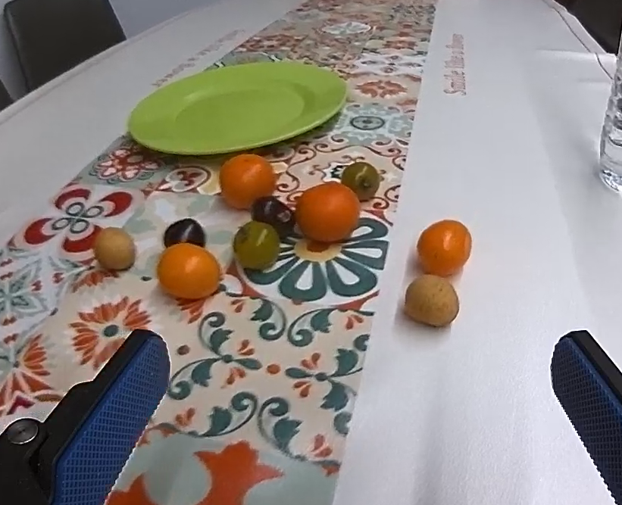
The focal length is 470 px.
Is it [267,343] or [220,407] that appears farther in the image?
[267,343]

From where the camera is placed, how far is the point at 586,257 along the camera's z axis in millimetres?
260

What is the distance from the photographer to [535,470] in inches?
6.56

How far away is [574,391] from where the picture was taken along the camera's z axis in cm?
9.1

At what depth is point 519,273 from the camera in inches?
10.10

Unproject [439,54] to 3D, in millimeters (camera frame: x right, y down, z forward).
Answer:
(173, -269, 579)

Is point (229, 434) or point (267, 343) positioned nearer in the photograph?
point (229, 434)

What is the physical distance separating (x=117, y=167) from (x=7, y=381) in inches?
9.06

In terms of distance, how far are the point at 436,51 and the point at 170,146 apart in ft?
1.33

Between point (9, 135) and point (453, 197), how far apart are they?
535 millimetres

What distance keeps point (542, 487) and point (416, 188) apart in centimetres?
22.7

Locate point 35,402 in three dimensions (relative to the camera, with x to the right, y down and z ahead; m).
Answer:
(-0.148, 0.084, 0.210)

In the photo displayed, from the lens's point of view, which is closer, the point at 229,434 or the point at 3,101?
the point at 229,434

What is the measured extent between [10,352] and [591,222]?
389 mm

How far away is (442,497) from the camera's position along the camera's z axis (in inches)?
6.53

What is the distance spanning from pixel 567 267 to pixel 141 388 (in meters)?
0.25

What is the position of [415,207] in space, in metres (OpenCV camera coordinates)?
(0.072, -0.031, 0.316)

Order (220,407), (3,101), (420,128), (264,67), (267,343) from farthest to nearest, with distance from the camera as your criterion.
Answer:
1. (3,101)
2. (264,67)
3. (420,128)
4. (267,343)
5. (220,407)

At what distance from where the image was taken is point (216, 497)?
174 mm

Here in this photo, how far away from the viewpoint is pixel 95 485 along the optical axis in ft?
0.24

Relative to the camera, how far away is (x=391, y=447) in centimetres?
18.7

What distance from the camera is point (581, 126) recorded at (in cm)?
39.3

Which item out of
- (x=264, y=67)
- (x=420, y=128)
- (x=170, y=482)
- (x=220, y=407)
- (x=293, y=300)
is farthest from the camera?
(x=264, y=67)
